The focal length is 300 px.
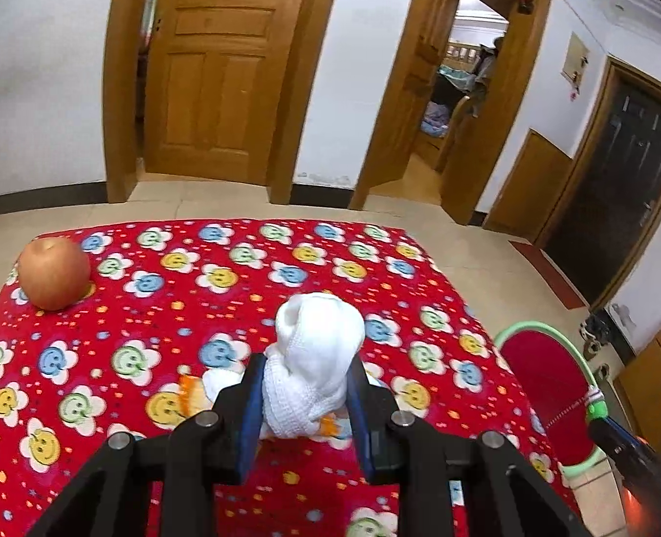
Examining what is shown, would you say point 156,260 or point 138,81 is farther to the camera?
point 138,81

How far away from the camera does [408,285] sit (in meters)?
0.348

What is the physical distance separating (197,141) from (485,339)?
66.10 inches

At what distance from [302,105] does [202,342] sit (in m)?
1.317

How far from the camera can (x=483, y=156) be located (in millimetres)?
1773

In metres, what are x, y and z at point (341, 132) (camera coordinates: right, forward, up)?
(0.063, 1.389, 0.679)

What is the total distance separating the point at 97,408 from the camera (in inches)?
5.68

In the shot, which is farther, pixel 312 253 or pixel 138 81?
pixel 138 81

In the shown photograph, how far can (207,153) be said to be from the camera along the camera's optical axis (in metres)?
1.503

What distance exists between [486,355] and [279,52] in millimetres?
1538

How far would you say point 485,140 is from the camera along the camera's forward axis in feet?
5.669

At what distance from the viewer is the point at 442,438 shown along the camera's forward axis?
0.068 metres

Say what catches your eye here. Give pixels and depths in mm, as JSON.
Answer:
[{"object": "red-orange apple", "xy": [54, 272], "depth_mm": 172}, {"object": "red tablecloth", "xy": [235, 314], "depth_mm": 248}, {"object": "white waffle-textured cloth", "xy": [313, 353], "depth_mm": 100}]

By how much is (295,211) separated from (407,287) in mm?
1275

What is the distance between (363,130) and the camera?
1.412 m

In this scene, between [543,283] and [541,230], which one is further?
[541,230]

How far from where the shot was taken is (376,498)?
6.09 inches

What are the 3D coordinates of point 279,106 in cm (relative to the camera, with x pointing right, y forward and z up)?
(-24.7, 136.5, 83.5)
